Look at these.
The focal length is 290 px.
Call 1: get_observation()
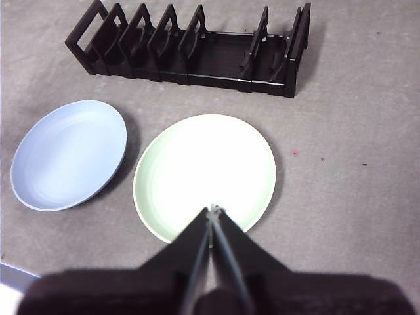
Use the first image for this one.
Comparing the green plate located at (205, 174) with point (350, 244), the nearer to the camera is point (350, 244).
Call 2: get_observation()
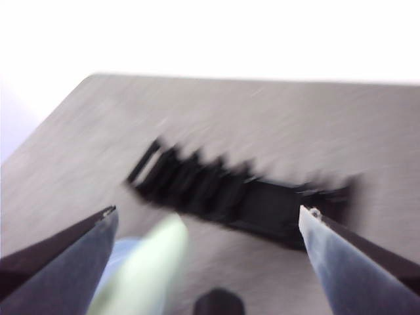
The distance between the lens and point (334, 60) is 66.2 cm.
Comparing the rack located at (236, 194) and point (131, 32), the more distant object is point (131, 32).
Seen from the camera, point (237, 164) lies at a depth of 62.2 cm.
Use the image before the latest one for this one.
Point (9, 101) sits 59.2 cm from the camera.
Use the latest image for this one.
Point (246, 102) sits 73.2 cm from the camera.
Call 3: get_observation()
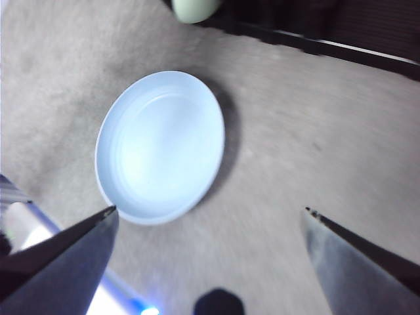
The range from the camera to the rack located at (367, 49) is 29.5 cm.
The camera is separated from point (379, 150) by 28.9 cm.
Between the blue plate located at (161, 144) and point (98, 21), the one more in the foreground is the blue plate located at (161, 144).
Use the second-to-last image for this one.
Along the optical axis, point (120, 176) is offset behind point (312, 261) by 56.6 cm.
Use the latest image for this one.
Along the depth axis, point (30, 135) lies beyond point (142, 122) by 11.1 cm.
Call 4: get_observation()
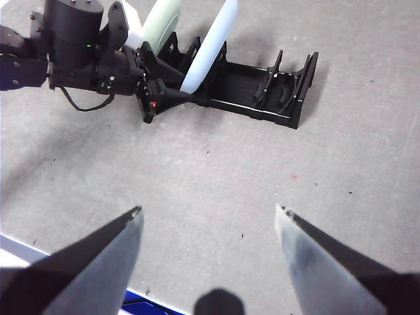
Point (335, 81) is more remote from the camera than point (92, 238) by 49.0 cm.
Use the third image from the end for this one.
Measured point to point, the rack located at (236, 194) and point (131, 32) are 57.7 cm apart.
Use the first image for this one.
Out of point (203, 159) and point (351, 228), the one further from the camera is point (203, 159).
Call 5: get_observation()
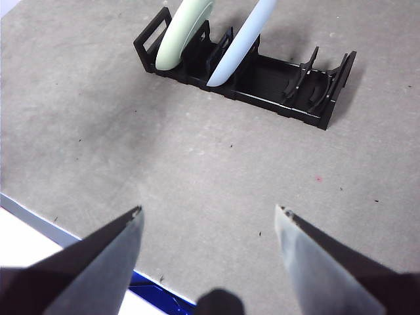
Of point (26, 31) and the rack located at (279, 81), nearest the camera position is the rack located at (279, 81).
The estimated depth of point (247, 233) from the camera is 45.9 cm.
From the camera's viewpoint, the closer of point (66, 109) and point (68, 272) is point (68, 272).
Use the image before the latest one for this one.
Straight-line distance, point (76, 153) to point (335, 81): 52.4 cm.
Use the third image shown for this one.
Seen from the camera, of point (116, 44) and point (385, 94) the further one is point (116, 44).
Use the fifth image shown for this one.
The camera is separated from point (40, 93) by 65.6 cm.
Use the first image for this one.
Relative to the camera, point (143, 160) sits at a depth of 44.2 cm.
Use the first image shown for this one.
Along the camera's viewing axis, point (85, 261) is 40.7 cm out.
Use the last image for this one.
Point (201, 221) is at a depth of 47.7 cm.
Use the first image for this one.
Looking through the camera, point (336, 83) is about 45.6 cm away.
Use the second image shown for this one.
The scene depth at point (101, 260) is 11.2 cm.
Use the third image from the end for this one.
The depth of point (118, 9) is 50.0 cm.
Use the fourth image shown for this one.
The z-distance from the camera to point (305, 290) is 10.5 cm.
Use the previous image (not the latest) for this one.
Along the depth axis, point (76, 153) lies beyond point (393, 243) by 14.0 cm.
